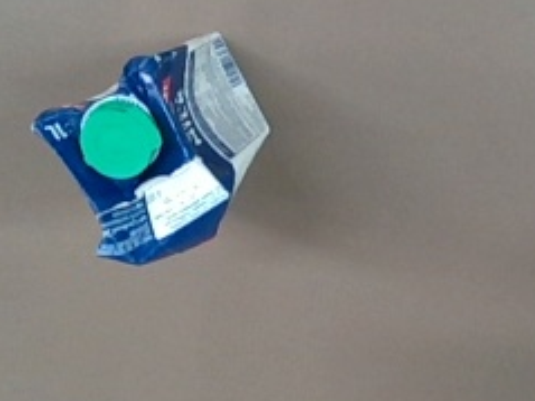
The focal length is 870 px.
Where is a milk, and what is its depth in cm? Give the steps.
Pixel: (148, 164)
Edge pixels: (124, 73), (209, 238)
Apparent size = sqrt((209 - 124)^2 + (238 - 73)^2) = 186 px
Real size: about 7.7 cm
Depth = focal length * real size / apparent size = 870 * 7.7 / 186 = 36.0 cm
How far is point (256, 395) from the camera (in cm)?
58.6
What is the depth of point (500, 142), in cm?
55.0
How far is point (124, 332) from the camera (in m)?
0.578
